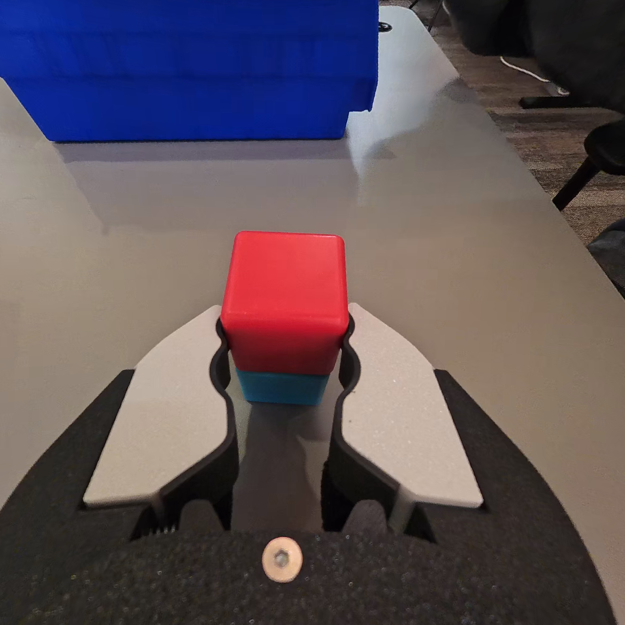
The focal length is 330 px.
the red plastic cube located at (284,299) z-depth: 107 millimetres
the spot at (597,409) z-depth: 186 millimetres
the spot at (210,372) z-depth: 88 millimetres
